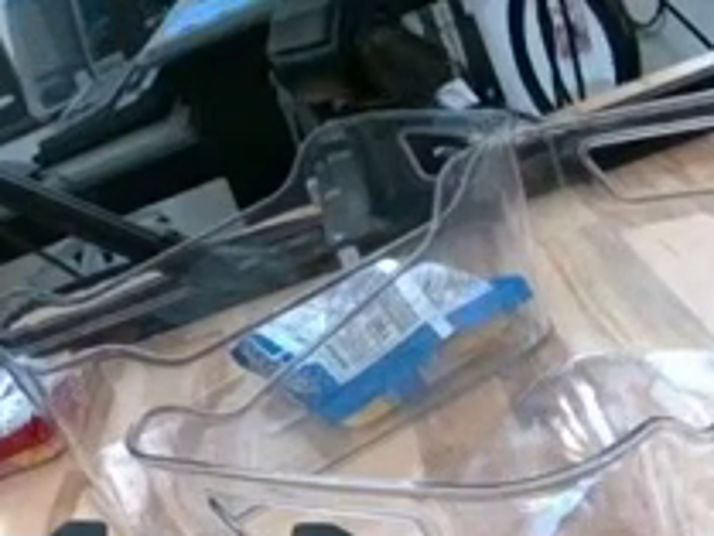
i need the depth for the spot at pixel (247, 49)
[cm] It's roughly 119.4 centimeters from the lens.
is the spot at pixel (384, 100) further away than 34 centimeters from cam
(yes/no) Yes
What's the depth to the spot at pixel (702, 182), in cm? 68.3 centimeters from the camera.
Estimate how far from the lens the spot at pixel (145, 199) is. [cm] Roughly 126.2 centimeters from the viewpoint.
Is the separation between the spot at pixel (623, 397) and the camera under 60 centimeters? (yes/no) Yes
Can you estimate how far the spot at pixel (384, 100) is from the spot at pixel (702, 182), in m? I'd say 0.182 meters.
